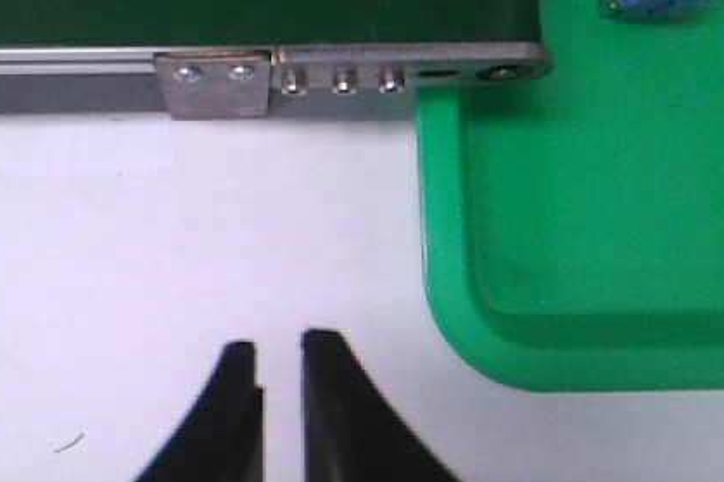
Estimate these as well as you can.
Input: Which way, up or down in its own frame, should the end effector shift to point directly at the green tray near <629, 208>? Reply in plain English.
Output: It's down in the gripper's frame.
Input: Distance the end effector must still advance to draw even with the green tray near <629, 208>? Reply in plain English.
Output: 184 millimeters or so.
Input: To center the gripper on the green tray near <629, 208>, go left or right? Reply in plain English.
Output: right
